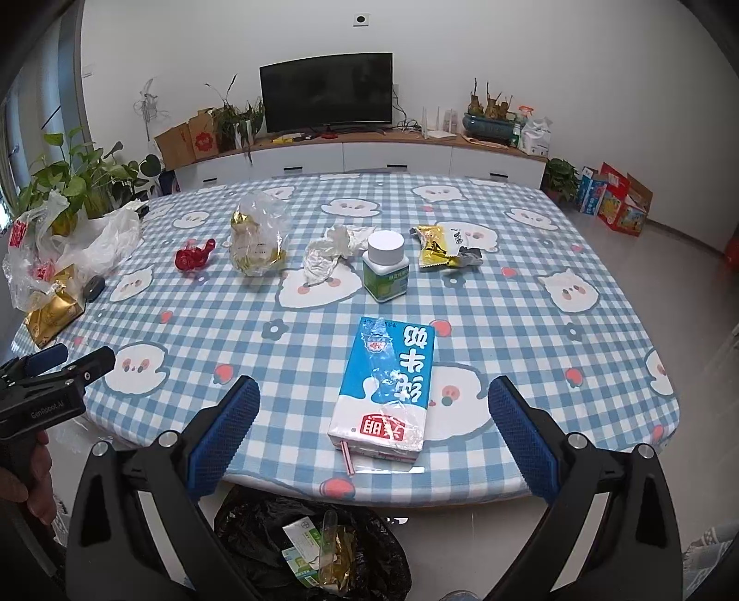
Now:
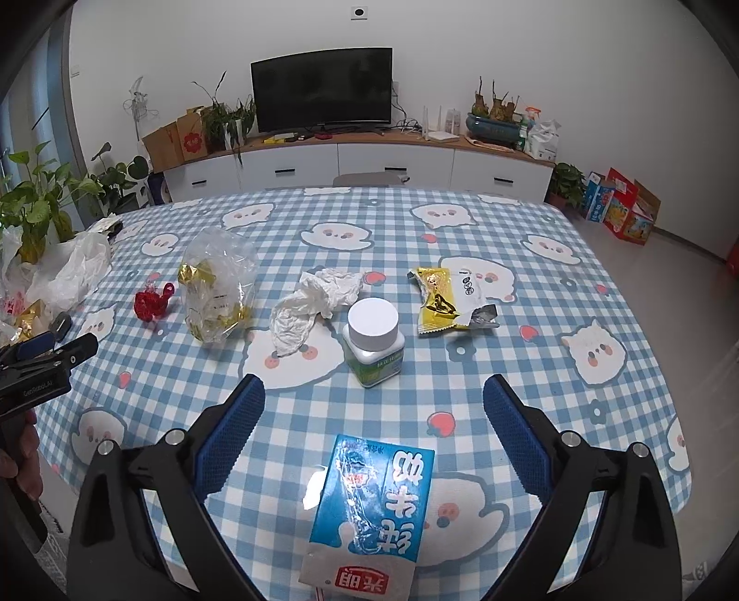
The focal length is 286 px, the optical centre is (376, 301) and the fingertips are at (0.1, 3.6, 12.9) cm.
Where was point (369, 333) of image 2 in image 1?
[383, 248]
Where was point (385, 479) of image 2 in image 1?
[399, 344]
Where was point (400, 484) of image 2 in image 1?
[410, 347]
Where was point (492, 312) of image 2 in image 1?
[477, 254]
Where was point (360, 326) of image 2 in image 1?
[375, 244]
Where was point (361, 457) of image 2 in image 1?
[380, 330]
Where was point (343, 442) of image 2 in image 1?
[366, 321]
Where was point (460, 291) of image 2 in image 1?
[452, 241]
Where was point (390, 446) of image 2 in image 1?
[401, 323]
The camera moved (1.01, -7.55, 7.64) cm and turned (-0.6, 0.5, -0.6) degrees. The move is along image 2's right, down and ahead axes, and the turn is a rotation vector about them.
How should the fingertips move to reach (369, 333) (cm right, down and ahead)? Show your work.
In image 1: (383, 248)
Lens distortion: small
Corrected for the turn = (383, 248) rotated by (0.6, -0.5, 0.6) degrees = (381, 245)
Shift in y = 245 - 333 = -88 px
Pixels from centre = 245 - 301 = -56 px
Depth = (focal length × move down - pixels from centre × move ahead) / shift = (286 × (-7.55) - (-56) × 7.64) / (-88) = (-2159.3 - (-427.84)) / (-88) = -1731.46 / (-88) = 19.7 cm
Right of the camera = (x - centre x) × depth / focal length = (369 - 376) × 19.7 / 286 = -0.5 cm
Down from the camera = (y - centre y) × depth / focal length = (333 - 301) × 19.7 / 286 = 2.2 cm
From the fingertips = (right, down, depth) - fingertips = (-0.5, 2.2, 19.7) - (0.1, 3.6, 12.9) = (-0.6, -1.4, 6.8) cm
Between the fingers? no
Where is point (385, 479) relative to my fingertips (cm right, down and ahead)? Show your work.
In image 1: (399, 344)
Lens distortion: too large to triangulate
Depth ≈ 14.8 cm
Right of the camera ≈ 0.5 cm
Down from the camera ≈ 10.8 cm
From the fingertips = (right, down, depth) - fingertips = (0.5, 10.8, 14.8) - (0.1, 3.6, 12.9) = (0.4, 7.2, 1.9) cm
Between the fingers? no
